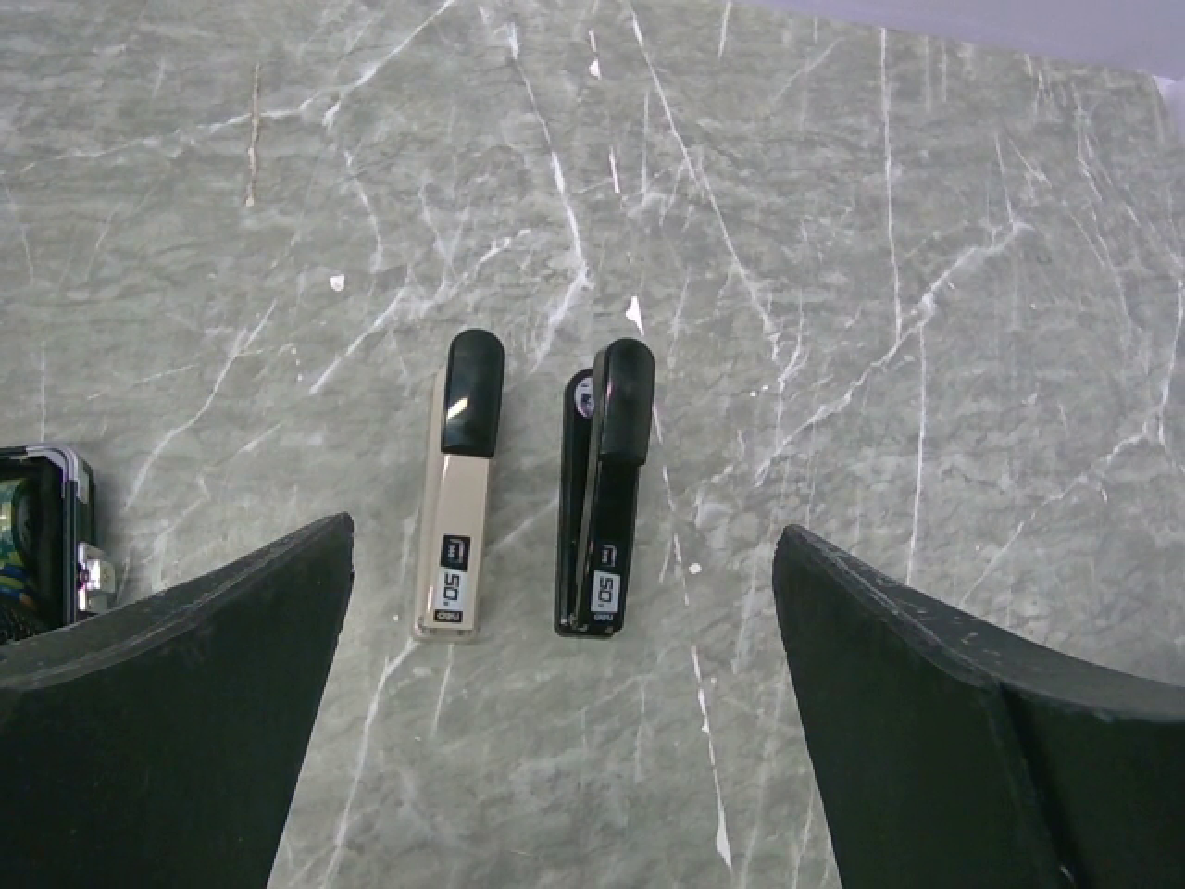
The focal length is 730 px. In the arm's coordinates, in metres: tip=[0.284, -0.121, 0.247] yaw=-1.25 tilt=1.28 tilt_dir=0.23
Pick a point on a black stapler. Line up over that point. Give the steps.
Black stapler: pixel (608, 486)
Going straight down, the gripper lands at: (438, 654)
Error right in the image ≈ 0.069 m
Error up in the image ≈ 0.079 m
Image right, in the arm's axes = (cos(yaw), sin(yaw)) = (cos(-1.25), sin(-1.25)) = (0.315, -0.949)
Image up, in the arm's axes = (-sin(yaw), cos(yaw)) = (0.949, 0.315)
Move = error right × image right + error up × image up = 0.069 × (0.315, -0.949) + 0.079 × (0.949, 0.315) = (0.097, -0.041) m
Goal = tip + move = (0.284, -0.121) + (0.097, -0.041) = (0.381, -0.162) m
Length of the move = √(0.097² + (-0.041)²) = 0.105 m
Lined up before moving (within 0.02 m)? 0.105 ≥ 0.02, so no
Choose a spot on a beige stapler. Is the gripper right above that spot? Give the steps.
Beige stapler: pixel (465, 486)
Going straight down, the gripper lands at: (438, 654)
Error right in the image ≈ 0.001 m
Error up in the image ≈ 0.071 m
Image right, in the arm's axes = (cos(yaw), sin(yaw)) = (cos(-1.25), sin(-1.25)) = (0.315, -0.949)
Image up, in the arm's axes = (-sin(yaw), cos(yaw)) = (0.949, 0.315)
Move = error right × image right + error up × image up = 0.001 × (0.315, -0.949) + 0.071 × (0.949, 0.315) = (0.068, 0.021) m
Goal = tip + move = (0.284, -0.121) + (0.068, 0.021) = (0.352, -0.100) m
Length of the move = √(0.068² + 0.021²) = 0.071 m
Lined up (within 0.02 m)? 0.071 ≥ 0.02, so no
